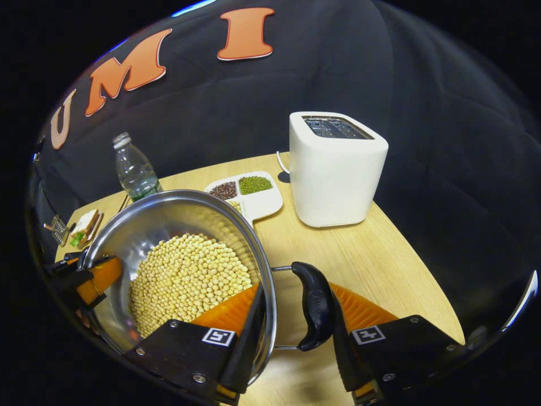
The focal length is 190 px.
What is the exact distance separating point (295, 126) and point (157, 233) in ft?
0.886

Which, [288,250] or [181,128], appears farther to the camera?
[181,128]

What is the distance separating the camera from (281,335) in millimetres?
154

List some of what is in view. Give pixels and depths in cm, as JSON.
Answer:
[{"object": "wooden desk", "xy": [380, 254], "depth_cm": 22.6}]

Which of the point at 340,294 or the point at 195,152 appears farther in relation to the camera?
the point at 195,152

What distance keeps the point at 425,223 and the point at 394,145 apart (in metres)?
0.348

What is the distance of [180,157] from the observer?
0.544m

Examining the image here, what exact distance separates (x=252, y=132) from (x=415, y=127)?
53.9 centimetres

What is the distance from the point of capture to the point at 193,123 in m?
0.483

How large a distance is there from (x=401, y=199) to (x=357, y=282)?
0.531 meters

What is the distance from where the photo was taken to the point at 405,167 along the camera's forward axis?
48.6cm

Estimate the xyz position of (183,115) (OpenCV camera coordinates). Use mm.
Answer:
(-279, -307, 454)

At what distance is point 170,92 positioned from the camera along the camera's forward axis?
0.388 m

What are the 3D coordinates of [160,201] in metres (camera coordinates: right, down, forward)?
(-0.145, -0.003, 0.207)

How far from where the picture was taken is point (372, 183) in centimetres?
21.7

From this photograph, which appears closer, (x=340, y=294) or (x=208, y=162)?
(x=340, y=294)

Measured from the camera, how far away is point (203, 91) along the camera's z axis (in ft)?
1.366

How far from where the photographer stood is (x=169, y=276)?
180 mm
